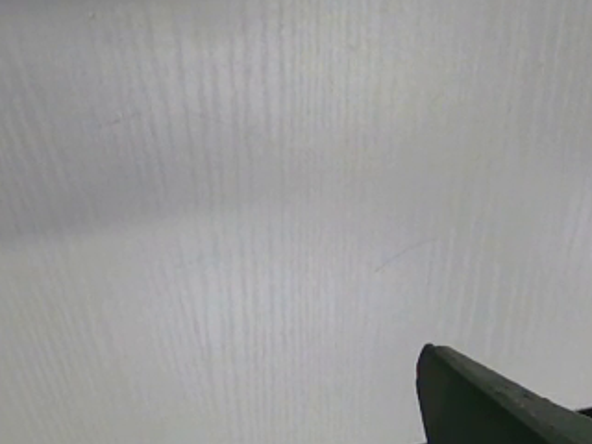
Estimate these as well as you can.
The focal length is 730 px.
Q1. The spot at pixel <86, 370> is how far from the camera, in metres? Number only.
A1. 0.257

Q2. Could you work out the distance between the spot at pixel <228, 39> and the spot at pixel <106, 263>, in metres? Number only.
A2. 0.083

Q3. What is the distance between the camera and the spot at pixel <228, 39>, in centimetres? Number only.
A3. 20.8

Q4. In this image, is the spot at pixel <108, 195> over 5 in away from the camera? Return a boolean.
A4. True

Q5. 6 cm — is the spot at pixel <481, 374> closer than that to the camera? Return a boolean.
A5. False

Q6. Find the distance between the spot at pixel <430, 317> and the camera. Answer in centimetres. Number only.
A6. 28.9

